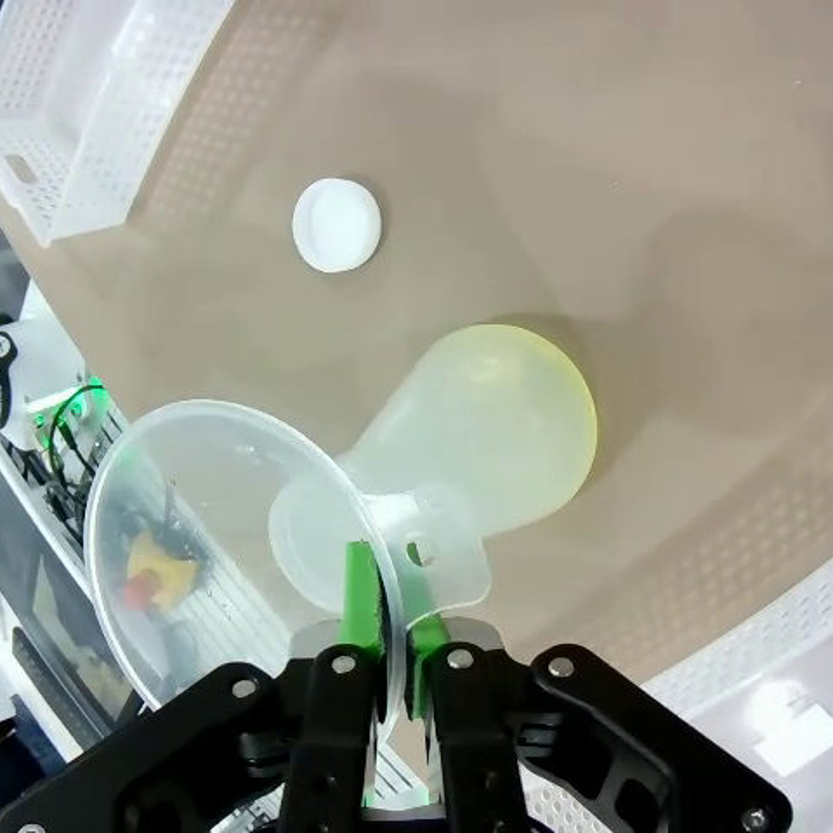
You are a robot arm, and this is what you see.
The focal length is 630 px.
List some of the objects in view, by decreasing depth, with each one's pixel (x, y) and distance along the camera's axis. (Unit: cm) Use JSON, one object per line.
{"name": "white round lid", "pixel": [337, 226], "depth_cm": 34.5}
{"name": "clear plastic container", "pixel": [184, 573], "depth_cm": 17.5}

